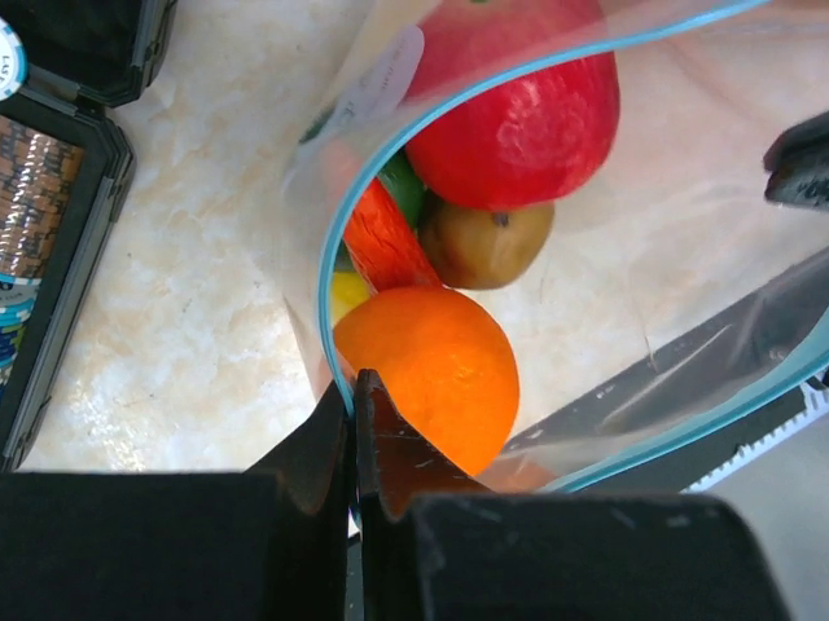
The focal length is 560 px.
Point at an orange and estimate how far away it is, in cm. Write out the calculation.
Location: (419, 335)
Endpoints: (374, 296), (511, 428)
Apparent span = √((511 - 374)² + (428 - 296)²) = 190 px
Physical span ≈ 6.5 cm
Depth = focal length · physical span / apparent span = 560 · 6.5 / 190 = 19.2 cm
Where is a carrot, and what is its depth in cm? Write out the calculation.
Location: (381, 239)
Endpoints: (353, 262), (411, 230)
Apparent span = √((411 - 353)² + (262 - 230)²) = 66 px
Physical span ≈ 2.4 cm
Depth = focal length · physical span / apparent span = 560 · 2.4 / 66 = 20.4 cm
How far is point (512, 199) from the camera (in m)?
0.200
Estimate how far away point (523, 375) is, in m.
0.405
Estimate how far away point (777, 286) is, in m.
0.435
